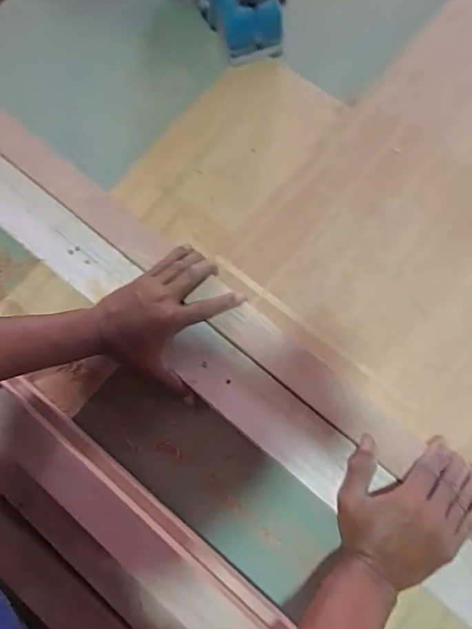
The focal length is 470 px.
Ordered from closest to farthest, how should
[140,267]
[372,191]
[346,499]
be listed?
[346,499] < [140,267] < [372,191]

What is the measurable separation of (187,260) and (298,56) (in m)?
0.450

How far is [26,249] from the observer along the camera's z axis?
0.590 meters

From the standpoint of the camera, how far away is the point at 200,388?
1.783 feet

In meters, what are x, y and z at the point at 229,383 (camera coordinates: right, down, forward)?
(-0.012, 0.084, 0.544)

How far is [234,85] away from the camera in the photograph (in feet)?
2.253

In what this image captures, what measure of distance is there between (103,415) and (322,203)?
0.382m

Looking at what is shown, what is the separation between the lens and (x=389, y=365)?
577mm

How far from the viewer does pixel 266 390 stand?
0.540 m

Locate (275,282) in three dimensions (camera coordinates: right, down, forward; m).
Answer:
(0.045, -0.036, 0.605)

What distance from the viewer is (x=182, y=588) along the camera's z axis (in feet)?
1.462

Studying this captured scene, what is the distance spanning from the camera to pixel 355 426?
0.521 m

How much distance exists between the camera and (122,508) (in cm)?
46.2

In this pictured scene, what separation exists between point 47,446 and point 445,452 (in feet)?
1.379

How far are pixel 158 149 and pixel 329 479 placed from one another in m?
0.476

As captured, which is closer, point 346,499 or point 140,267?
point 346,499

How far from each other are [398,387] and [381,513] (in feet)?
0.508

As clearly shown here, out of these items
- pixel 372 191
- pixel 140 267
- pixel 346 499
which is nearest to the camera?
pixel 346 499

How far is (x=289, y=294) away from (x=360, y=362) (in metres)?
0.118

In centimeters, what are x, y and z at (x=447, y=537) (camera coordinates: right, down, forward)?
(19.7, 21.6, 45.5)

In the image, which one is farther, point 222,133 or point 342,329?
point 222,133

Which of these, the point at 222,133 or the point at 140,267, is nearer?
the point at 140,267

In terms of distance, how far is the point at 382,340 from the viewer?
58.5 centimetres
